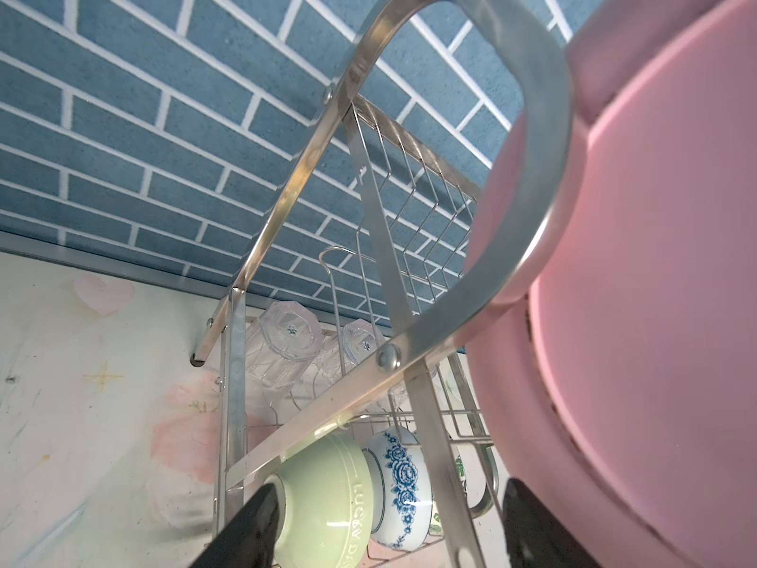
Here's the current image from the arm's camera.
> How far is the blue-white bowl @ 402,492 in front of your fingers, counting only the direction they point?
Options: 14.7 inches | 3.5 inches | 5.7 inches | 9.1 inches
5.7 inches
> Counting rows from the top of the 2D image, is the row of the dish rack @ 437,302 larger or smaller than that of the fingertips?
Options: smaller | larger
smaller
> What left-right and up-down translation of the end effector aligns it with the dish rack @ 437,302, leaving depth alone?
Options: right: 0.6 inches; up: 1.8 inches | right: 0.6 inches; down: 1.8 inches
right: 0.6 inches; up: 1.8 inches
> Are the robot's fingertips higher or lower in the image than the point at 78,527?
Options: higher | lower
higher
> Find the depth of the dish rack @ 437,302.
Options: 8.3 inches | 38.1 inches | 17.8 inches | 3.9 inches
3.9 inches
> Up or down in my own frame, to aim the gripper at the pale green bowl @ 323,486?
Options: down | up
down
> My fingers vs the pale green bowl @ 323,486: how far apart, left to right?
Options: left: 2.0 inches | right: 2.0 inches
left: 2.0 inches
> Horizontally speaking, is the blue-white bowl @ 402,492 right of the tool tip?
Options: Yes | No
Yes
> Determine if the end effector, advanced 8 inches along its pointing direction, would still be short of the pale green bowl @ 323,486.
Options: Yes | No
No
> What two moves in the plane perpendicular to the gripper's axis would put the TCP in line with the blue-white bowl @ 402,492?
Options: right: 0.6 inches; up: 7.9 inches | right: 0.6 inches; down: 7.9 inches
right: 0.6 inches; down: 7.9 inches
